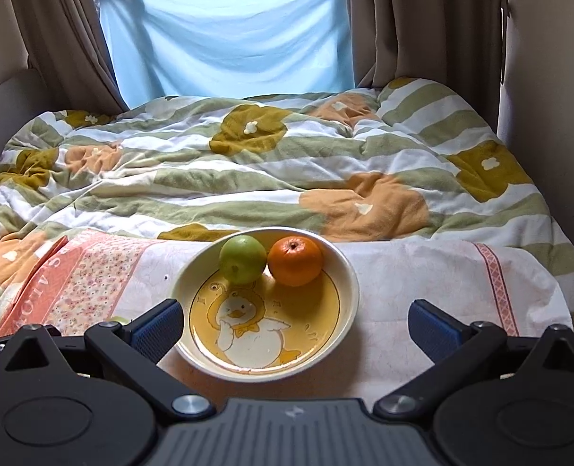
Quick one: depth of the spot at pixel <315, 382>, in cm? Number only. 30.6
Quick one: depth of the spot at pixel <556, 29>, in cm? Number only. 67.9
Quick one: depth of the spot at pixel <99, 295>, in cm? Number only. 41.8
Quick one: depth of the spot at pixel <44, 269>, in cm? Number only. 45.2
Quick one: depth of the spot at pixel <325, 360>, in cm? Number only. 32.2
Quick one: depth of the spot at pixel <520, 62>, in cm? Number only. 94.7
